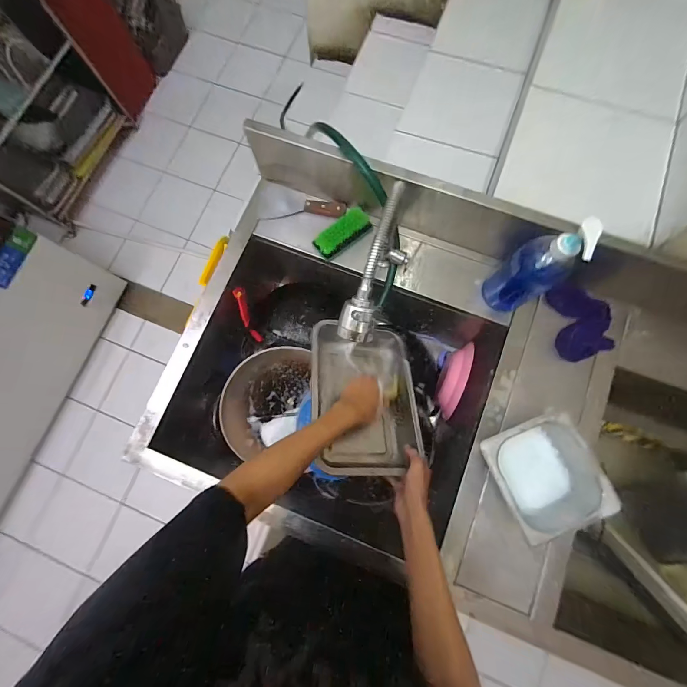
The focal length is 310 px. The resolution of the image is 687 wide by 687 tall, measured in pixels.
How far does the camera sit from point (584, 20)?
73.1cm

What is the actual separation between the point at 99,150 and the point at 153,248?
19.84 inches

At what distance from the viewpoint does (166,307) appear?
5.149ft

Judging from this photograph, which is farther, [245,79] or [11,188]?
[245,79]

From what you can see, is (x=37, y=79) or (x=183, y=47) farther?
(x=183, y=47)

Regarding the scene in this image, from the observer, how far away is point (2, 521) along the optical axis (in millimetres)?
1337

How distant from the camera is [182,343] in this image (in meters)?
0.66

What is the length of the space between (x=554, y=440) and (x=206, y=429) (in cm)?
72.4

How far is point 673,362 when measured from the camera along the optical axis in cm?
77.9

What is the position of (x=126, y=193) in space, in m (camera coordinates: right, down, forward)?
(-1.089, -0.754, 1.573)

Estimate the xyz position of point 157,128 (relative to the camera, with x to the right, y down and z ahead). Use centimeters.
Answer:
(-96.0, -110.7, 162.0)

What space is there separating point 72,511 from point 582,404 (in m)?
1.90

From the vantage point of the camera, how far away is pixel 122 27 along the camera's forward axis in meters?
1.46

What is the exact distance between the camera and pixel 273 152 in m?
0.69

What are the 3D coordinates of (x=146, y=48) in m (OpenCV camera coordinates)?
(-0.976, -1.460, 1.556)

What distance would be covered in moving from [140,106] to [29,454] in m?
1.74

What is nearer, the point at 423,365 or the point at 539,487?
the point at 539,487

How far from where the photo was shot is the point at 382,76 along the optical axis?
1089 mm

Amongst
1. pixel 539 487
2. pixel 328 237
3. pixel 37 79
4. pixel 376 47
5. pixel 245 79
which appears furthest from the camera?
pixel 245 79

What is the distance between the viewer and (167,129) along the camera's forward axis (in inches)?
64.16

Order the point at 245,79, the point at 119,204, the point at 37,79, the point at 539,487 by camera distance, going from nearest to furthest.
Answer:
the point at 539,487 < the point at 37,79 < the point at 119,204 < the point at 245,79

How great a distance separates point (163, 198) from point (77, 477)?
1.38 metres

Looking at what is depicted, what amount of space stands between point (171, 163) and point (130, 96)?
335 mm
